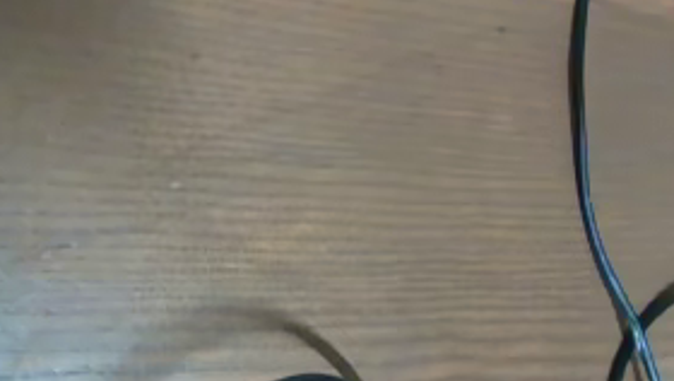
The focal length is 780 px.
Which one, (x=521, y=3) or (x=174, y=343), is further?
(x=521, y=3)

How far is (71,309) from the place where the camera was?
0.225 m

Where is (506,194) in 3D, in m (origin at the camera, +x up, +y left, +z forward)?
(-0.001, -0.068, 0.322)

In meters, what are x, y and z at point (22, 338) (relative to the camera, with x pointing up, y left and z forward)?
(-0.042, 0.090, 0.218)

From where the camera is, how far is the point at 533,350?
0.329 m

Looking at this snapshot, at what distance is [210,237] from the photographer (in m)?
0.250

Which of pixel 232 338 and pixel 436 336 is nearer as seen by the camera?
pixel 232 338

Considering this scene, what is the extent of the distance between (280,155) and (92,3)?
7.8cm

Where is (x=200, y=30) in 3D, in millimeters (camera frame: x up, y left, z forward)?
(52, 44, 250)

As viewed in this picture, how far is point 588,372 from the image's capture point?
34.7 cm

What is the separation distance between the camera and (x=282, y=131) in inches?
10.47

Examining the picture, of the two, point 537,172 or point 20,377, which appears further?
point 537,172

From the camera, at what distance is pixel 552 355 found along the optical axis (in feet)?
1.098

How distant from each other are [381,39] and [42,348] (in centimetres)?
15.9

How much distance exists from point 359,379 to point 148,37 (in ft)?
0.457

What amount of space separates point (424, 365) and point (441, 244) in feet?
0.150

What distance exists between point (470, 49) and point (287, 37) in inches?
3.28

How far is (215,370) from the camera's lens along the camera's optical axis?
0.250 meters

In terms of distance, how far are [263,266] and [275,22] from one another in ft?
0.271

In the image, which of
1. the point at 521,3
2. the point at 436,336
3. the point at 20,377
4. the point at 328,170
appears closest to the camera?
the point at 20,377

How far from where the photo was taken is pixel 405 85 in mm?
295

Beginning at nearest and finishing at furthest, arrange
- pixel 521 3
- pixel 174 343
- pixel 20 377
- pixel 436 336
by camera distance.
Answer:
pixel 20 377
pixel 174 343
pixel 436 336
pixel 521 3

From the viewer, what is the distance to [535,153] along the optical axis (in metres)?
0.332
